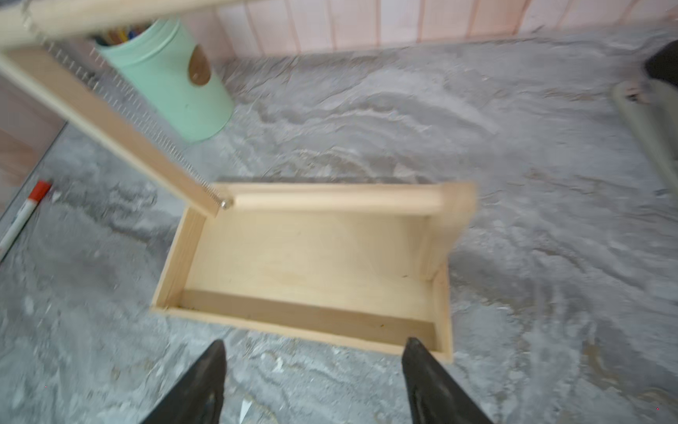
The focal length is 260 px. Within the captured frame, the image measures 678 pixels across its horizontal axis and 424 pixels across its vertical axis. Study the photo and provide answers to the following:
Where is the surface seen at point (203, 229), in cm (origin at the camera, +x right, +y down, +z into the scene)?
(-18.9, 2.2, 34.7)

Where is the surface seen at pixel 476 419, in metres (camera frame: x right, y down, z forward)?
(0.031, 0.045, 0.064)

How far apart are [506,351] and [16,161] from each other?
0.88 metres

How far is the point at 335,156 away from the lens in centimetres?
36.2

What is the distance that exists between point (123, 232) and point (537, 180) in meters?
0.55

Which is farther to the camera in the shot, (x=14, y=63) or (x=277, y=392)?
(x=277, y=392)

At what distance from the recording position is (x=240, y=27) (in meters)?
0.45

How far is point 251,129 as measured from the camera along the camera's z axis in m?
0.41

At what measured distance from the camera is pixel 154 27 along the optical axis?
28.3 centimetres

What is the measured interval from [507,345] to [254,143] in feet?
1.25

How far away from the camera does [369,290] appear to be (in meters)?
0.28

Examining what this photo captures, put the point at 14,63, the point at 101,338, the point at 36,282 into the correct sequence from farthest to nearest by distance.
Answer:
the point at 36,282
the point at 101,338
the point at 14,63

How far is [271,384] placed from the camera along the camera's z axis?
26.3 centimetres

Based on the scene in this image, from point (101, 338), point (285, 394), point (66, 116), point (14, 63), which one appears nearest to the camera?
point (14, 63)

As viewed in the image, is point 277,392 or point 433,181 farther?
point 433,181

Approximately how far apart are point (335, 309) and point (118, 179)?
430 mm

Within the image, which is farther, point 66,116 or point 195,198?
point 195,198

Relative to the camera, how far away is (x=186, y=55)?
33.0cm

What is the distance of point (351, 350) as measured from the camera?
265mm

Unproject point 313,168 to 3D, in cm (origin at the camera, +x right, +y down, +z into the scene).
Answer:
(-3.8, -5.7, 36.1)

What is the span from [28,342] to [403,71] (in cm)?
64.2

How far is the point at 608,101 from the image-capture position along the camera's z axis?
327 mm

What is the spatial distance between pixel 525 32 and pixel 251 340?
533 mm
